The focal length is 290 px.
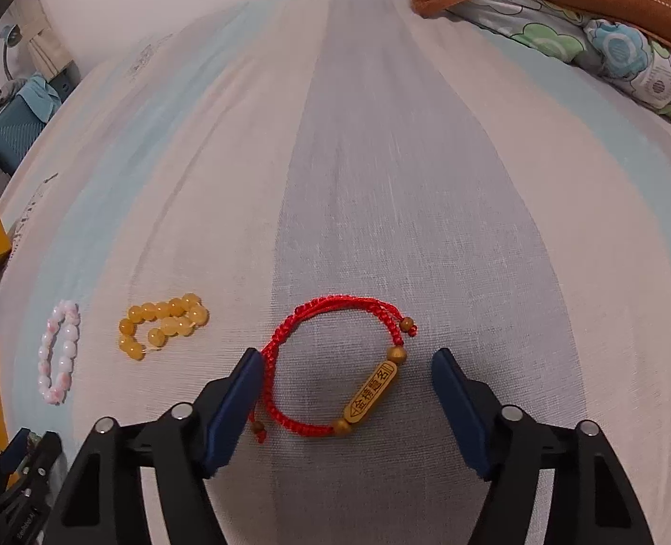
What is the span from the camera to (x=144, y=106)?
0.331 metres

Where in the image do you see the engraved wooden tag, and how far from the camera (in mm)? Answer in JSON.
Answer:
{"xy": [371, 392], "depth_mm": 105}

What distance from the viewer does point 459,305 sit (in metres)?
0.123

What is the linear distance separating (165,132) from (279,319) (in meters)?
0.271

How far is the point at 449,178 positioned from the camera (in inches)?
6.38

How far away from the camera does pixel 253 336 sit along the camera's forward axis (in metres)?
0.129

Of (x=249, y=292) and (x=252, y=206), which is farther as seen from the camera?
(x=252, y=206)

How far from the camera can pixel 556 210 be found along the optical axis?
141 mm

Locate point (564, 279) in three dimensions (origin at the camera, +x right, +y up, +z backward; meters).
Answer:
(0.121, -0.003, -0.120)

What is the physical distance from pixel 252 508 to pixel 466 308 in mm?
131

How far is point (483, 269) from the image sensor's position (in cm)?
13.0

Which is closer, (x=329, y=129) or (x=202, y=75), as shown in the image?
(x=329, y=129)

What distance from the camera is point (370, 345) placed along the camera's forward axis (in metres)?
0.120

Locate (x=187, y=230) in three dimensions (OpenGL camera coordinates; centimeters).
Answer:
(-9.5, 2.7, -16.9)

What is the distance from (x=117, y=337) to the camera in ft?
0.452

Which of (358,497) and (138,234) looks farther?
(138,234)

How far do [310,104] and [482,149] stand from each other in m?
0.152

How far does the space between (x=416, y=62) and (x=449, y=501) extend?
1.266ft
